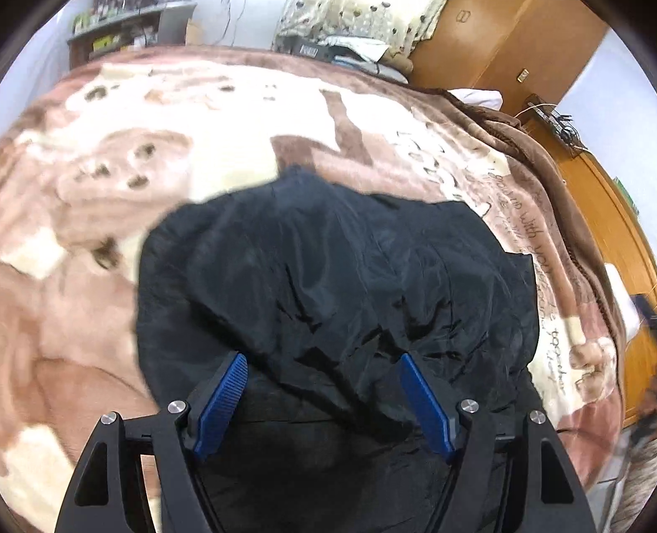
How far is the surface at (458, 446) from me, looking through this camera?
5.7 centimeters
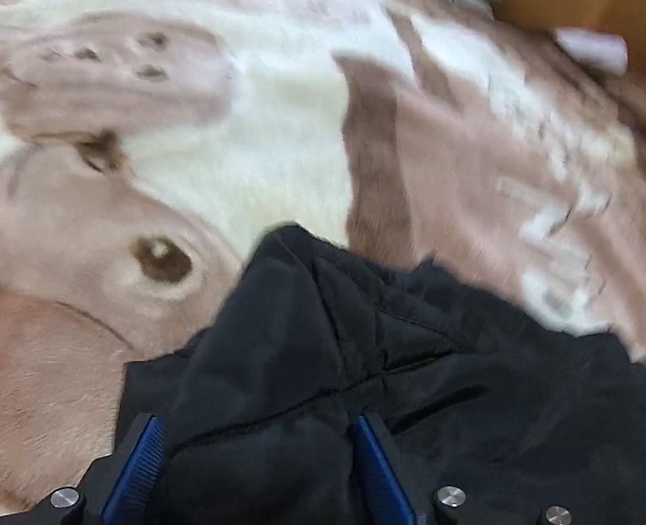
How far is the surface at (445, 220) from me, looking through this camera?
34.2 centimeters
